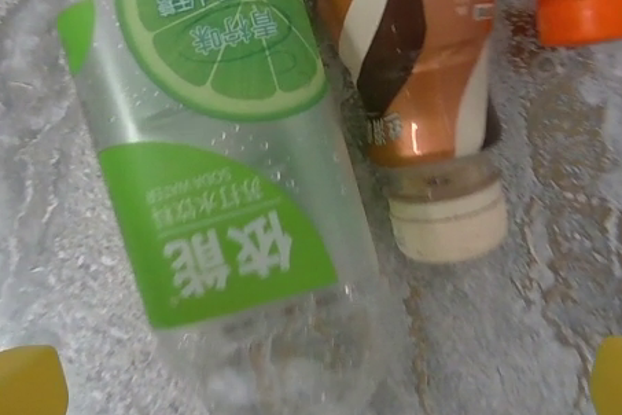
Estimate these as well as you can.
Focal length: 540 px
Which way does the green-labelled bottle at <227, 246> slide in the picture if it's pulled toward the brown-labelled bottle at <411, 13>, left or right?
1: left
2: right
2
To put the brown-labelled bottle at <411, 13> on the opposite side of the green-labelled bottle at <227, 246> in the camera's view, should it be moved left or right?
1: left
2: right
1
Scanning this photo from top to bottom, which of the brown-labelled bottle at <411, 13> or the green-labelled bottle at <227, 246> do you reach last?
1: the green-labelled bottle
2: the brown-labelled bottle
1
